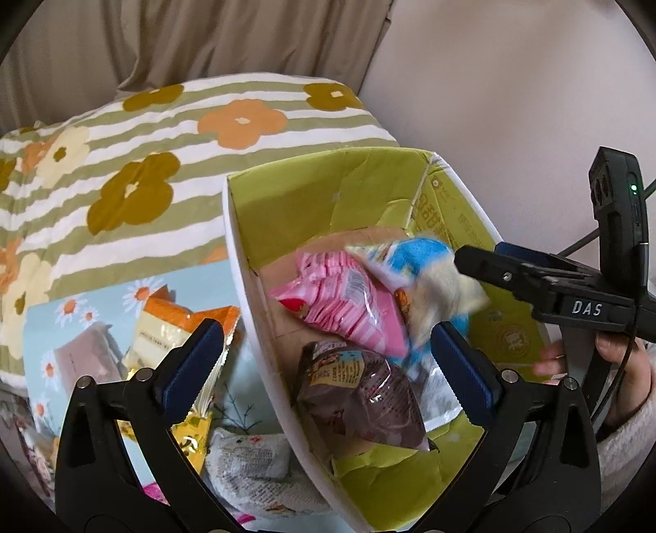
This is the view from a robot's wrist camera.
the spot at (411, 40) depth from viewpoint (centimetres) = 74
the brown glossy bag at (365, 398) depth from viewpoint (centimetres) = 16
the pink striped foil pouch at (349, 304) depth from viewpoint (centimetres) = 20
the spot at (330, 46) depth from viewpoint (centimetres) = 94
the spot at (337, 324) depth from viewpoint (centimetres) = 20
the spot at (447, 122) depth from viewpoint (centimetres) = 76
